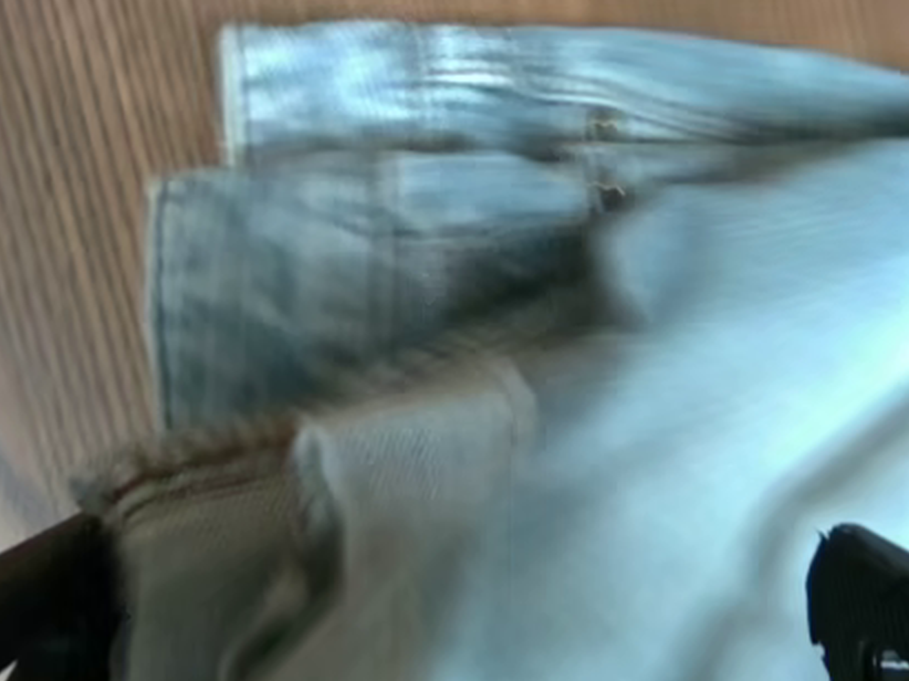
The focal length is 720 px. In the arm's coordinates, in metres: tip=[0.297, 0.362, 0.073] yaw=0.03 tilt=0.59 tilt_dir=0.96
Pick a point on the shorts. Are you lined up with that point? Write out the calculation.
Shorts: pixel (653, 275)
Where the gripper would land: (340, 437)
Gap right in the picture ~ 0.079 m
Gap up in the picture ~ 0.041 m
Picture right, in the arm's axes = (cos(yaw), sin(yaw)) = (cos(0.03), sin(0.03)) = (1.000, 0.030)
Picture up, in the arm's axes = (-sin(yaw), cos(yaw)) = (-0.030, 1.000)
Move = gap right * picture right + gap up * picture up = 0.079 * (1.000, 0.030) + 0.041 * (-0.030, 1.000) = (0.078, 0.043) m
Target = tip + move = (0.297, 0.362) + (0.078, 0.043) = (0.375, 0.405) m
Distance to move = sqrt(0.078**2 + 0.043**2) = 0.089 m
Lined up (within 0.02 m)? 0.089 >= 0.02, so no
